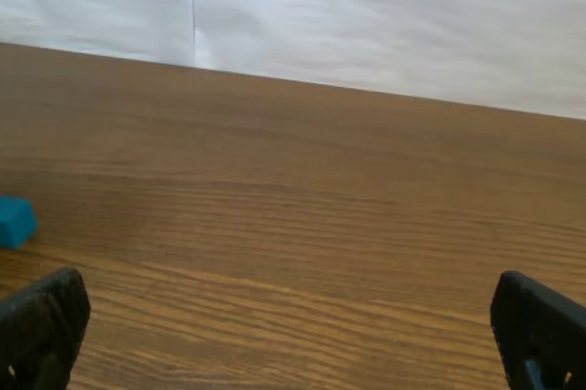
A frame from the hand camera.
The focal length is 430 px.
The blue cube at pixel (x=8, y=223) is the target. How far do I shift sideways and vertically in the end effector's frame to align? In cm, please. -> left by 21.0, down by 11.5
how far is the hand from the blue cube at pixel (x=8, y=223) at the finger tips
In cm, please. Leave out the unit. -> 29.7
